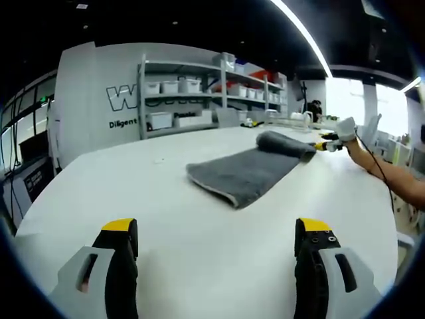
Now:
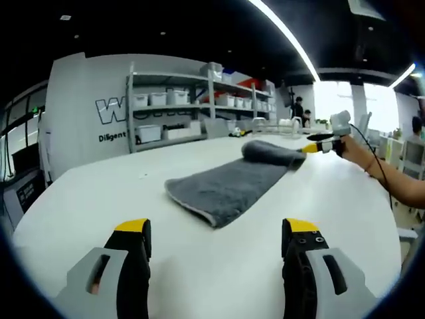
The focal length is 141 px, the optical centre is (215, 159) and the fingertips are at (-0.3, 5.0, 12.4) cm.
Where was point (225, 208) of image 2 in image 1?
[244, 191]
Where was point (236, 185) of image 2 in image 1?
[253, 172]
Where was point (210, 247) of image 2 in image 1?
[230, 227]
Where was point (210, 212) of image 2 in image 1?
[232, 194]
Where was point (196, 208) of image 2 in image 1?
[219, 190]
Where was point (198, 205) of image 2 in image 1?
[219, 187]
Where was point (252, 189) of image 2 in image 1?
[268, 176]
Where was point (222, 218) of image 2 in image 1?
[243, 199]
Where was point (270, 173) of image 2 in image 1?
[284, 162]
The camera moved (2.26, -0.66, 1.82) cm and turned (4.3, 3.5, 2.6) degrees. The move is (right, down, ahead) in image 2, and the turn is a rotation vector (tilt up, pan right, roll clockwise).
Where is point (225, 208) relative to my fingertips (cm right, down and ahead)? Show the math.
Same point in image 1: (244, 191)
Lens distortion: too large to triangulate
Estimated depth: about 19.6 cm
Right of the camera: about 1.4 cm
Down from the camera: about 7.1 cm
Offset = (right, down, depth) - fingertips = (1.4, 7.1, 19.6) - (-0.3, 5.0, 12.4) = (1.7, 2.1, 7.2) cm
Would closing now pinch that exact spot? no
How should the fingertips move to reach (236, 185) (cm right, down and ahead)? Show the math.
Same point in image 1: (253, 172)
Lens distortion: small
Corrected for the turn = (253, 172) rotated by (-4.3, -3.5, -2.6) degrees = (245, 181)
Parallax in x = 245 - 236 = 9 px, too small to triangulate
Estimated depth: about 27.6 cm
Right of the camera: about 4.2 cm
Down from the camera: about 5.3 cm
Offset = (right, down, depth) - fingertips = (4.2, 5.3, 27.6) - (-0.3, 5.0, 12.4) = (4.5, 0.3, 15.2) cm
Would closing now pinch that exact spot? no
